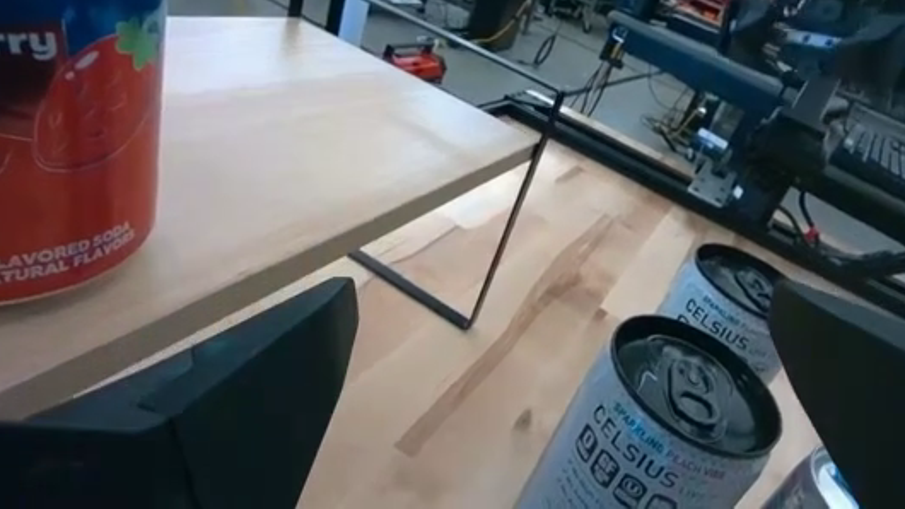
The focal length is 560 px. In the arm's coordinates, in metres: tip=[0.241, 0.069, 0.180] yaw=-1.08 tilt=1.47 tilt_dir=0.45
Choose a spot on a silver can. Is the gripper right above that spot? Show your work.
Silver can: pixel (820, 480)
Where the gripper would land: (484, 472)
Gap right in the image ~ 0.117 m
Gap up in the image ~ 0.033 m
Image right, in the arm's axes = (cos(yaw), sin(yaw)) = (cos(-1.08), sin(-1.08)) = (0.471, -0.882)
Image up, in the arm's axes = (-sin(yaw), cos(yaw)) = (0.882, 0.471)
Move = gap right * image right + gap up * image up = 0.117 * (0.471, -0.882) + 0.033 * (0.882, 0.471) = (0.084, -0.088) m
Goal = tip + move = (0.241, 0.069) + (0.084, -0.088) = (0.325, -0.019) m
Distance to move = sqrt(0.084**2 + (-0.088)**2) = 0.122 m
Lined up (within 0.02 m)? 0.122 >= 0.02, so no
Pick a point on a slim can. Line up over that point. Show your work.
Slim can: pixel (668, 431)
Where the gripper would land: (484, 472)
Gap right in the image ~ 0.044 m
Gap up in the image ~ 0.013 m
Image right, in the arm's axes = (cos(yaw), sin(yaw)) = (cos(-1.08), sin(-1.08)) = (0.471, -0.882)
Image up, in the arm's axes = (-sin(yaw), cos(yaw)) = (0.882, 0.471)
Move = gap right * image right + gap up * image up = 0.044 * (0.471, -0.882) + 0.013 * (0.882, 0.471) = (0.032, -0.033) m
Goal = tip + move = (0.241, 0.069) + (0.032, -0.033) = (0.273, 0.036) m
Distance to move = sqrt(0.032**2 + (-0.033)**2) = 0.046 m
Already lined up (within 0.02 m)? 0.046 >= 0.02, so no
